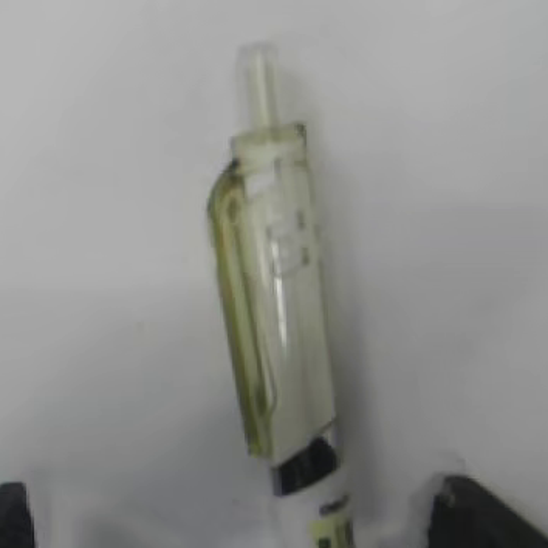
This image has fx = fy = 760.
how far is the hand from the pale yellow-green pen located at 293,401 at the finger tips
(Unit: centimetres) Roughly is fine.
Close to 2 centimetres.
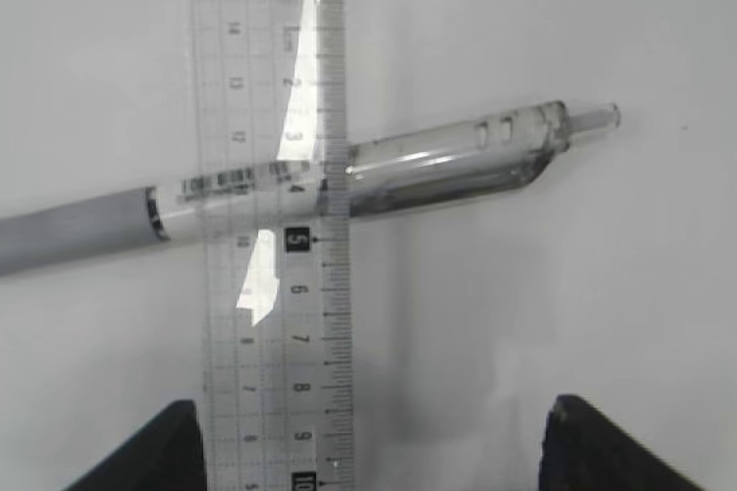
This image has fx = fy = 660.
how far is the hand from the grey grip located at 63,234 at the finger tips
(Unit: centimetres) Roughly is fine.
Close to 7 centimetres.
